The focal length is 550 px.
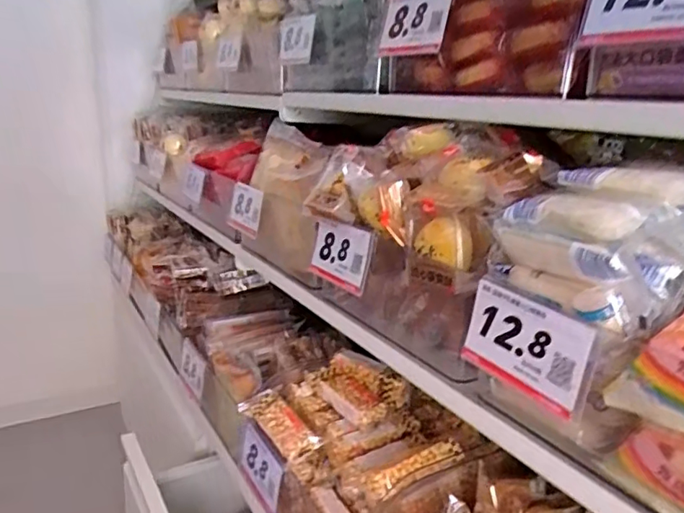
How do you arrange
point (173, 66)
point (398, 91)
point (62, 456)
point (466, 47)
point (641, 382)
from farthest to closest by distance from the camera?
point (62, 456)
point (173, 66)
point (398, 91)
point (466, 47)
point (641, 382)

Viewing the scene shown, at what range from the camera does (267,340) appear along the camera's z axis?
0.790 meters

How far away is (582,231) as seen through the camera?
32.6 centimetres

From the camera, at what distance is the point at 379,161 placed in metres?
0.552

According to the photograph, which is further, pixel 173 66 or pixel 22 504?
pixel 22 504

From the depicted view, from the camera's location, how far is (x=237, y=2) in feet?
3.061

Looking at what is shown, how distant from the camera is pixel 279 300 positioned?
2.972 feet

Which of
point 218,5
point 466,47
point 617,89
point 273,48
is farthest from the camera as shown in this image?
point 218,5

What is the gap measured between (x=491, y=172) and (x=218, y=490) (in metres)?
0.670

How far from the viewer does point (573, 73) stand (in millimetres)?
399

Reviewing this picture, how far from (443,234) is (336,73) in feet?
1.084

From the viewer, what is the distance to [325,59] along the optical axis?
0.677m

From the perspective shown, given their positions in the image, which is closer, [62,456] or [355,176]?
[355,176]

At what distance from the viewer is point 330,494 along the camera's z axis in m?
0.552

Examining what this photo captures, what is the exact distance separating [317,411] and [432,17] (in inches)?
16.52

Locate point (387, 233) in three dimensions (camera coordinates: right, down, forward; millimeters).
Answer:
(40, -21, 495)

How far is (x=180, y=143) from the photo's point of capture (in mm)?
1070

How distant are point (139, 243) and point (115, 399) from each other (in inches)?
26.51

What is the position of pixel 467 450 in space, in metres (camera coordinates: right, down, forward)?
(0.118, 0.184, 0.520)

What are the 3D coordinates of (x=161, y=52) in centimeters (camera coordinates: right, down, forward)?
(-37.8, -42.9, 115.6)

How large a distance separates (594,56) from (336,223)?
0.270 metres

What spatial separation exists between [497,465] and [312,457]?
0.188 m

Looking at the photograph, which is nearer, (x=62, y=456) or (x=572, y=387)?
(x=572, y=387)
